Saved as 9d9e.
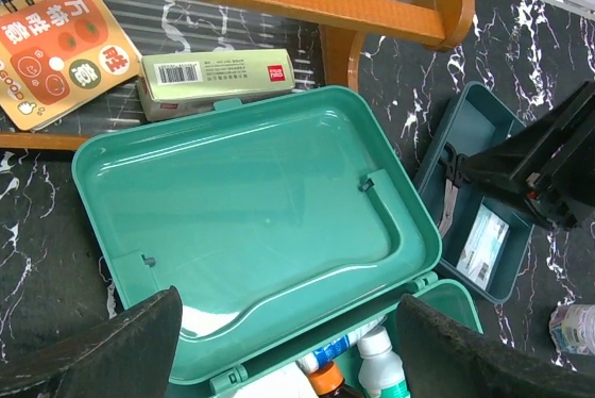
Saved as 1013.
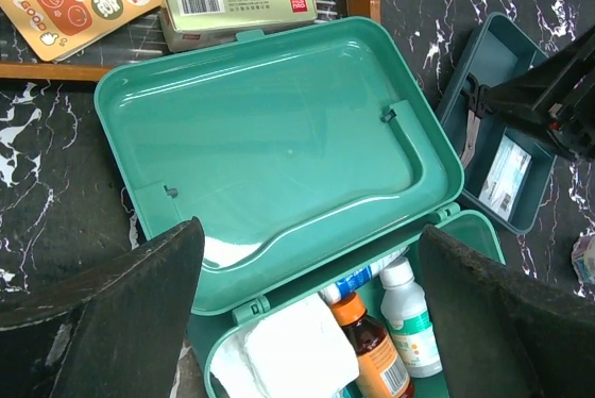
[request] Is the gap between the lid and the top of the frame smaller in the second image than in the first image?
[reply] yes
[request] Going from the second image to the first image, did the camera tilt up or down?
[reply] up
